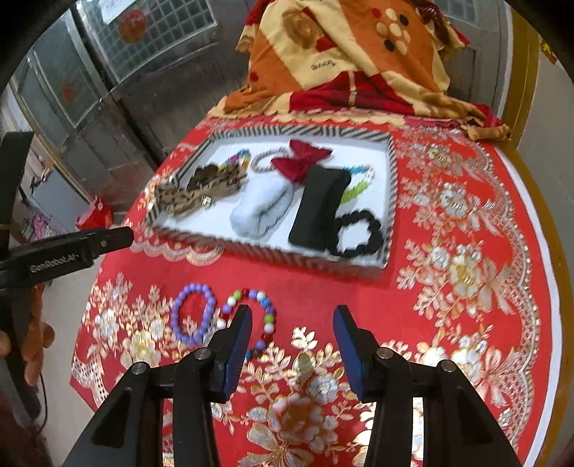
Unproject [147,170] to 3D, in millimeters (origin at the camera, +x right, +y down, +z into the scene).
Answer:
(-880, -523, 1092)

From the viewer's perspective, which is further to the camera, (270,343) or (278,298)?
(278,298)

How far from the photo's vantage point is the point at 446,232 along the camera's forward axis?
8.64 inches

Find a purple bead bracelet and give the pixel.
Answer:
(193, 316)

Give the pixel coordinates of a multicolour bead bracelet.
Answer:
(251, 305)

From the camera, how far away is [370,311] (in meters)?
0.199

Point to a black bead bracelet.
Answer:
(358, 234)

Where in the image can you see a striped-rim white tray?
[389, 201]

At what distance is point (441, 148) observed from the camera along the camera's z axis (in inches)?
11.55

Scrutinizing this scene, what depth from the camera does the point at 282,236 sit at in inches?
10.15

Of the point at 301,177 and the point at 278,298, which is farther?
the point at 301,177

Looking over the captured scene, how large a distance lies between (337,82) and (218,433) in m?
0.657

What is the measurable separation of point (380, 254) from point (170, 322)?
0.824ft

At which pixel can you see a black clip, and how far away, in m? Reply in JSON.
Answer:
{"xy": [319, 208], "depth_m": 0.223}

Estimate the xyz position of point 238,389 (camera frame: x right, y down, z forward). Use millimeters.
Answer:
(-50, 132, 184)

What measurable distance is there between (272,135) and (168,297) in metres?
0.309

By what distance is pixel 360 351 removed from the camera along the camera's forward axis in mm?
79

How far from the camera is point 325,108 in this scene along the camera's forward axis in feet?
1.301

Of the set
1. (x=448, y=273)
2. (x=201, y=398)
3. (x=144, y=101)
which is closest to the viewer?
(x=201, y=398)

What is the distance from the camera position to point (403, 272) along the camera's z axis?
0.210 meters

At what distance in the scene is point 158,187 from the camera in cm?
27.3

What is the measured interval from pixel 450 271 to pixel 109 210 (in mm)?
2707
